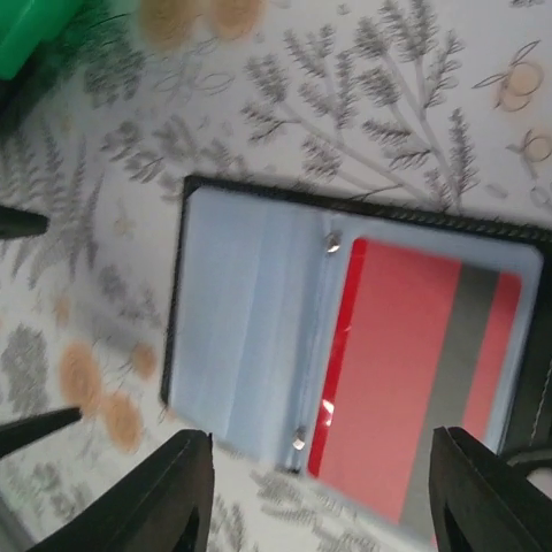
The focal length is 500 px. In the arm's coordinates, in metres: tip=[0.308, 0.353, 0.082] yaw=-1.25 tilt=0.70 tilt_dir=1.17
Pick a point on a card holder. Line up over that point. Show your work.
Card holder: at (374, 321)
Where the gripper would land: (442, 393)
Error right in the picture ≈ -0.022 m
Error up in the picture ≈ 0.021 m
Picture right, in the arm's axes = (cos(yaw), sin(yaw)) = (cos(-1.25), sin(-1.25)) = (0.315, -0.949)
Picture up, in the arm's axes = (-sin(yaw), cos(yaw)) = (0.949, 0.315)
Move = error right · picture right + error up · picture up = -0.022 · (0.315, -0.949) + 0.021 · (0.949, 0.315) = (0.013, 0.027) m
New position = tip + move = (0.308, 0.353) + (0.013, 0.027) = (0.321, 0.380) m
Distance to move = √(0.013² + 0.027²) = 0.030 m
Lined up to begin with (within 0.02 m)? 0.030 ≥ 0.02, so no
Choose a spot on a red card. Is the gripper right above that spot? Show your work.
Red card: at (428, 307)
Where the gripper would land: (442, 393)
Error right in the picture ≈ -0.003 m
Error up in the picture ≈ 0.025 m
Picture right, in the arm's axes = (cos(yaw), sin(yaw)) = (cos(-1.25), sin(-1.25)) = (0.315, -0.949)
Picture up, in the arm's axes = (-sin(yaw), cos(yaw)) = (0.949, 0.315)
Move = error right · picture right + error up · picture up = -0.003 · (0.315, -0.949) + 0.025 · (0.949, 0.315) = (0.023, 0.011) m
New position = tip + move = (0.308, 0.353) + (0.023, 0.011) = (0.331, 0.364) m
Distance to move = √(0.023² + 0.011²) = 0.025 m
Lined up (within 0.02 m)? 0.025 ≥ 0.02, so no
